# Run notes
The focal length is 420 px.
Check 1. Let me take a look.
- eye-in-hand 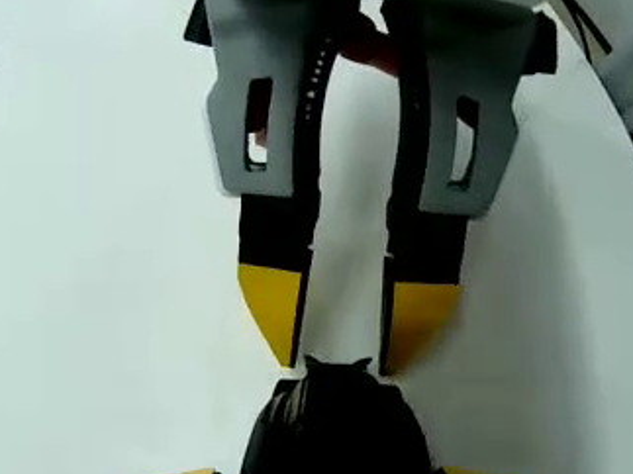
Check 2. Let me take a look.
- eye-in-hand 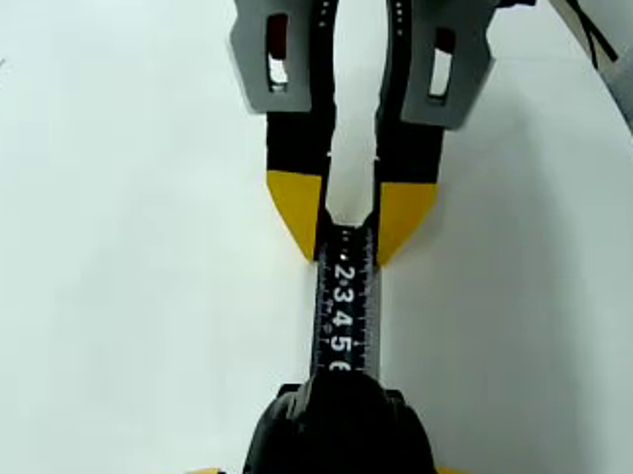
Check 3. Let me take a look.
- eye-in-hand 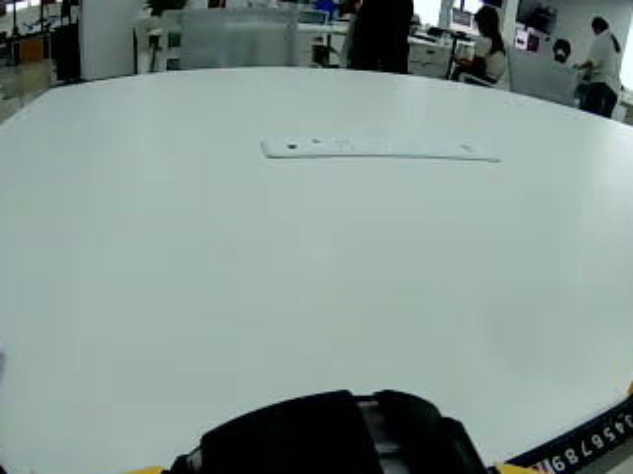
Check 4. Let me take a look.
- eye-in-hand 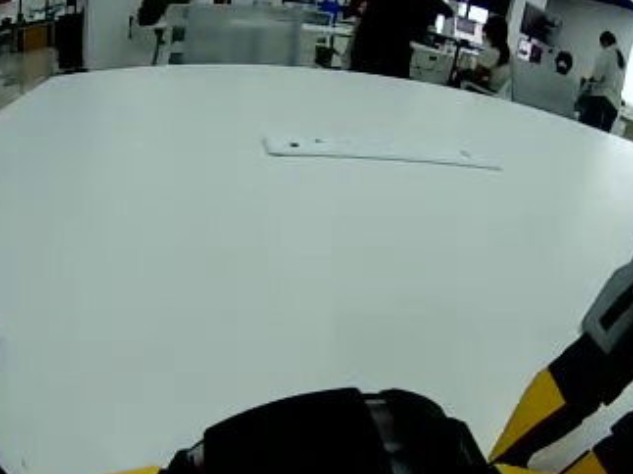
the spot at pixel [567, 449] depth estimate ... 0.16 m
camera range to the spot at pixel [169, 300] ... 0.22 m
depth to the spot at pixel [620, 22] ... 4.53 m
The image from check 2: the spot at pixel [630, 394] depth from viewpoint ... 0.14 m
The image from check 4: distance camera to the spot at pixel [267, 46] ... 1.48 m
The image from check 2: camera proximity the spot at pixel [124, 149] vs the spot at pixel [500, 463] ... The spot at pixel [500, 463]
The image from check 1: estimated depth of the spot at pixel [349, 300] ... 0.17 m
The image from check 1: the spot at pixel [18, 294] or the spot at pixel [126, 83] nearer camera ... The spot at pixel [18, 294]
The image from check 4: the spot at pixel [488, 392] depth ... 0.19 m
